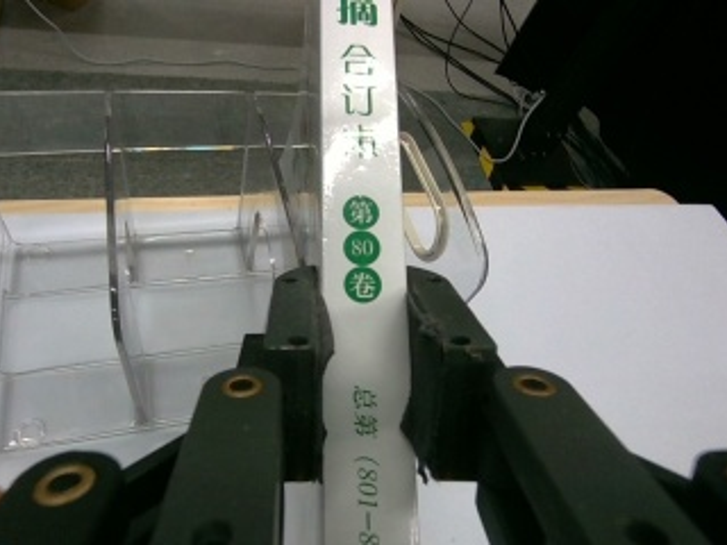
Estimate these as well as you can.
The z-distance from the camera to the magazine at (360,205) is 106 mm.
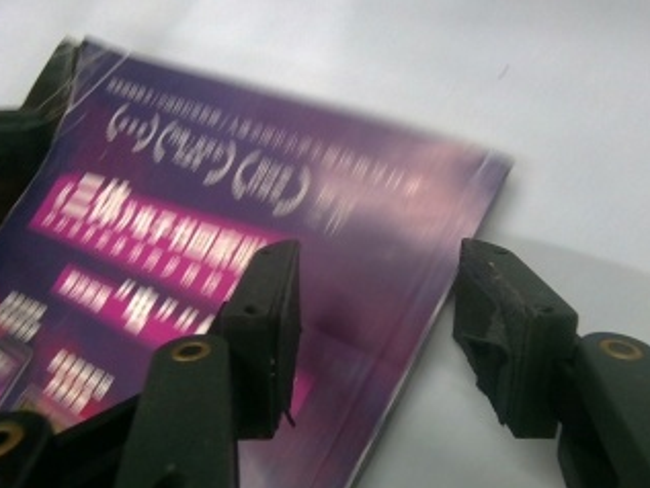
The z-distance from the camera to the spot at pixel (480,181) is 116 mm.
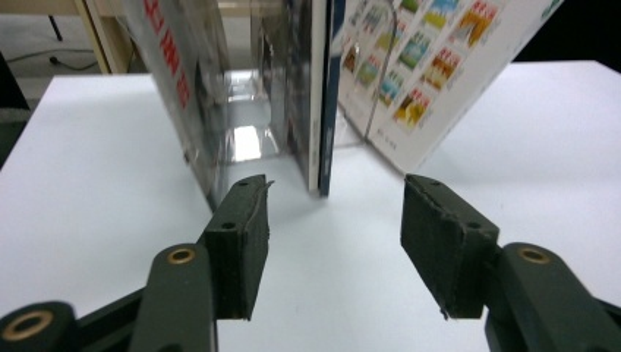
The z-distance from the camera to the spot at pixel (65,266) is 194 mm.
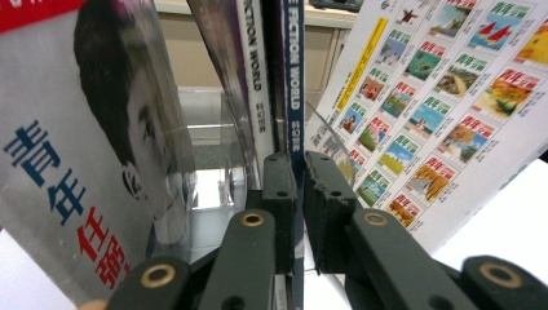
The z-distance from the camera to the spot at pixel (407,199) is 217 mm.
